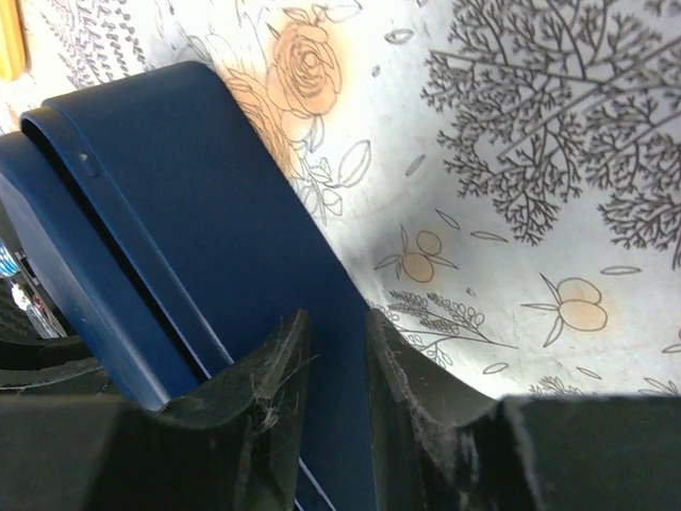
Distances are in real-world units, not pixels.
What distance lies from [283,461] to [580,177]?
8.3 centimetres

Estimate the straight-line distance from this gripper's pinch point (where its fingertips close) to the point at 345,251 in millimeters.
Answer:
25

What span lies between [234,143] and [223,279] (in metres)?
0.048

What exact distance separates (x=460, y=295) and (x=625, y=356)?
0.144ft

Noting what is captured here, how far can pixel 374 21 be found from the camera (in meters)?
0.111

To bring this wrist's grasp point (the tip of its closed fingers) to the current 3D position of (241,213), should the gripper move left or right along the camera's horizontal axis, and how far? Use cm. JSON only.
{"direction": "left", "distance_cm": 3.1}

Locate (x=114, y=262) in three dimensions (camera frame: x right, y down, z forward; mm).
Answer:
(-64, 2, 129)

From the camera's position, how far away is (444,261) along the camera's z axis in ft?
0.437

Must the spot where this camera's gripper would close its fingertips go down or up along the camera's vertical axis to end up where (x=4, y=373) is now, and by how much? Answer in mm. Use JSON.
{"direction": "down", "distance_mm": 50}

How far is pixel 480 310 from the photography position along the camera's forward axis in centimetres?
13.3

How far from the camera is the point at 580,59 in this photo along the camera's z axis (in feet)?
0.281

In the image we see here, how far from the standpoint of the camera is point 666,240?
0.296ft

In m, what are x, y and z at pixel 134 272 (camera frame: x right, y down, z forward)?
(-0.059, 0.005, 0.131)

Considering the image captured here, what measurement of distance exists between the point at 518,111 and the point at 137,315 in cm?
11.0

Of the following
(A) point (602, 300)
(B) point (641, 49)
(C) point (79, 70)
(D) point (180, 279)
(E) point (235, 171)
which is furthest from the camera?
(C) point (79, 70)

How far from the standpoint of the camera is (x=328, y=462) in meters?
0.141

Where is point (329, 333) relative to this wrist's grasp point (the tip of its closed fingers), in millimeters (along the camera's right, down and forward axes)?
(-2, 6, 5)

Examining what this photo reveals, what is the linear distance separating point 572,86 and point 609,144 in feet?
0.043

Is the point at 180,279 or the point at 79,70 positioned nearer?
the point at 180,279

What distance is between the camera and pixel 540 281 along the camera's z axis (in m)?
0.114

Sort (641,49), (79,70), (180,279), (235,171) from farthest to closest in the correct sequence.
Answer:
(79,70) → (235,171) → (180,279) → (641,49)

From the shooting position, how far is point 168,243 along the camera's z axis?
0.433ft

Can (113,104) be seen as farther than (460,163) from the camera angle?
Yes

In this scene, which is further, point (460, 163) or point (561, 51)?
point (460, 163)

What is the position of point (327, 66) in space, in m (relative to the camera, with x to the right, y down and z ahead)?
(-0.004, -0.052, 0.128)

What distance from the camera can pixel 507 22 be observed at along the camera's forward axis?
0.299 feet
